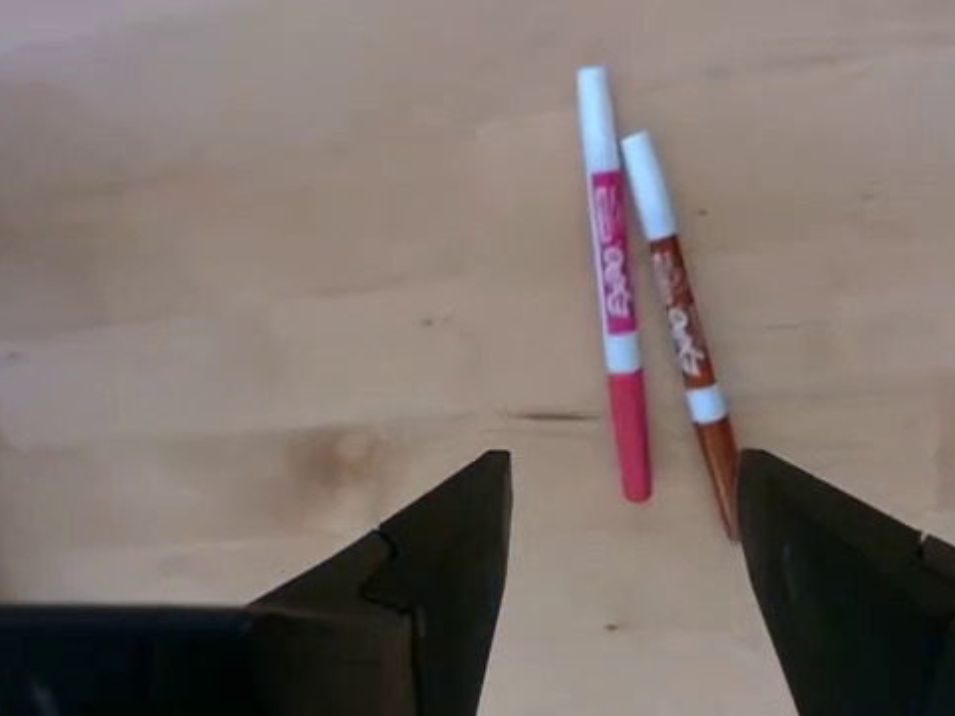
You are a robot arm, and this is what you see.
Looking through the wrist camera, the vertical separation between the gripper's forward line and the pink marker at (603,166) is 0.046 meters up.
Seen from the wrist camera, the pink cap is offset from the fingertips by 0.016 meters to the right.
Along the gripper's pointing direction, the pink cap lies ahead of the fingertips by 0.090 meters.
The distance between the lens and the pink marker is 0.183 meters.
